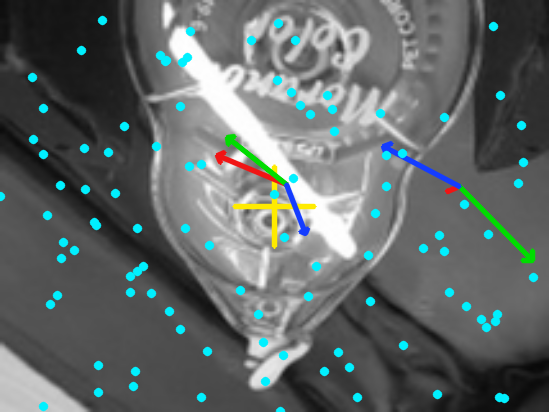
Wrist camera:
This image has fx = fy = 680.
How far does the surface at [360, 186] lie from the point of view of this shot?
89 millimetres.
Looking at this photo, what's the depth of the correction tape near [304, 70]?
79 millimetres.
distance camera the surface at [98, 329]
215 millimetres.
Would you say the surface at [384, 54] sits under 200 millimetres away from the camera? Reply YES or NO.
YES.
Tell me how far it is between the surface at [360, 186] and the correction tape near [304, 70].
18 millimetres.
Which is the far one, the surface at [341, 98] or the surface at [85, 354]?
The surface at [85, 354].
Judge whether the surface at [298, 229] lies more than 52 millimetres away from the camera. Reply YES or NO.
YES.
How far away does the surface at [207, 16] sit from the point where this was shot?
80 millimetres.
